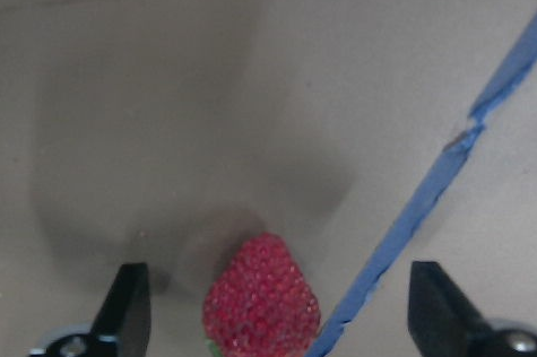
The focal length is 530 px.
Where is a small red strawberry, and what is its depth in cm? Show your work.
Location: (260, 307)
Edges: (209, 340), (306, 284)
Span in the image = √((306 - 209)² + (340 - 284)²) = 112 px
Real span ≈ 3.0 cm
Depth = focal length · real span / span in the image = 530 · 3.0 / 112 = 14.2 cm
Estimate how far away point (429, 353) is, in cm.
13.5
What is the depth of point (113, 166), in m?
0.126
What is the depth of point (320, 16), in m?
0.116
